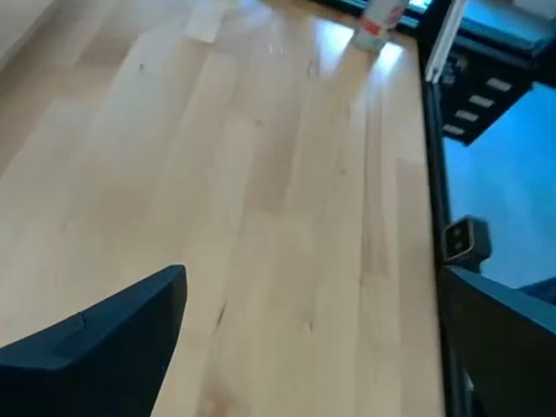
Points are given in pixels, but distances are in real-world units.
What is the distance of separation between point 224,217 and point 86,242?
13.5 centimetres

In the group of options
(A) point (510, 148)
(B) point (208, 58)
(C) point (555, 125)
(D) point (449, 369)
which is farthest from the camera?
(C) point (555, 125)

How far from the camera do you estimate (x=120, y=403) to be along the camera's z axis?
7.1cm

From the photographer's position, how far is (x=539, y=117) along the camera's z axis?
7.236 ft

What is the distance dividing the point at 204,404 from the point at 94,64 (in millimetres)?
403

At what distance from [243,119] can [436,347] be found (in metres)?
0.342

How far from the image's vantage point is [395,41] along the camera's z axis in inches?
26.36

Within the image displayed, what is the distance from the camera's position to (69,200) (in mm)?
374

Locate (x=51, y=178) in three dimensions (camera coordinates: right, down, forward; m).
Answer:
(-0.225, -0.030, 0.380)

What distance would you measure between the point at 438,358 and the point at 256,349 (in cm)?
19.5

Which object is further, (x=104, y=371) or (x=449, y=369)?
(x=449, y=369)

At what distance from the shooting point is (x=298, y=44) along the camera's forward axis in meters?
0.590

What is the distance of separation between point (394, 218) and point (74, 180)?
36.1cm

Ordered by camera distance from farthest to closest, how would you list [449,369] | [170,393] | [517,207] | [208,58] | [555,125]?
[555,125] → [517,207] → [208,58] → [449,369] → [170,393]

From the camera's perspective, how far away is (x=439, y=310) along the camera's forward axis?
427 mm

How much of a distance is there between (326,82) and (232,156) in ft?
0.678

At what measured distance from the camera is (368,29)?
607mm

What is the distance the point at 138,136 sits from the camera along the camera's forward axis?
43.1 centimetres

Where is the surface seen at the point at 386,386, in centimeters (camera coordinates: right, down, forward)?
(10.4, 17.2, 36.8)

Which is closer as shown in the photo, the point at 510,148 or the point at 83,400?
the point at 83,400

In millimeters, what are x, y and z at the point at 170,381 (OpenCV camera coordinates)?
(-90, 146, 320)

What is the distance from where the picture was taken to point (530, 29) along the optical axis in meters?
2.832

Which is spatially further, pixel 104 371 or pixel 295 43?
pixel 295 43
